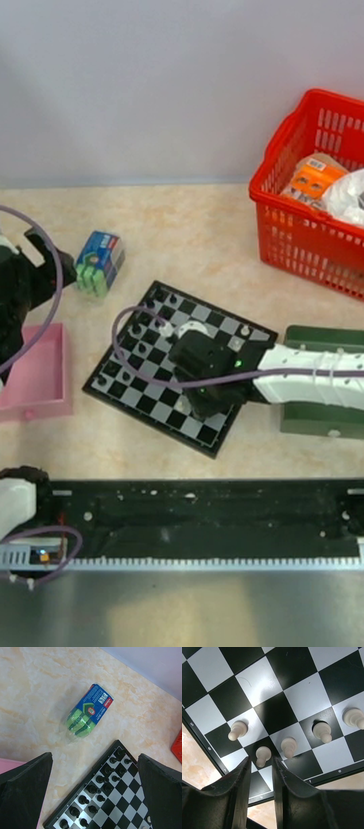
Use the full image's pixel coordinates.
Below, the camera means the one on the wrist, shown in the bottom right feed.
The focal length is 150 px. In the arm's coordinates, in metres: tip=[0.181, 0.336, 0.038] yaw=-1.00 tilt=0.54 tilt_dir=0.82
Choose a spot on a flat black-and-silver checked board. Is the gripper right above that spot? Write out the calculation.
Flat black-and-silver checked board: at (269, 683)
Going straight down, the gripper lands at: (261, 759)
Gap right in the image ≈ 0.005 m
Gap up in the image ≈ 0.071 m
Image right, in the arm's axes = (cos(yaw), sin(yaw)) = (cos(-1.00), sin(-1.00)) = (0.540, -0.841)
Image up, in the arm's axes = (-sin(yaw), cos(yaw)) = (0.841, 0.540)
Move = gap right × image right + gap up × image up = 0.005 × (0.540, -0.841) + 0.071 × (0.841, 0.540) = (0.062, 0.034) m
Goal = tip + move = (0.181, 0.336) + (0.062, 0.034) = (0.243, 0.370) m
Distance to move = √(0.062² + 0.034²) = 0.071 m
Lined up (within 0.02 m)? 0.071 ≥ 0.02, so no
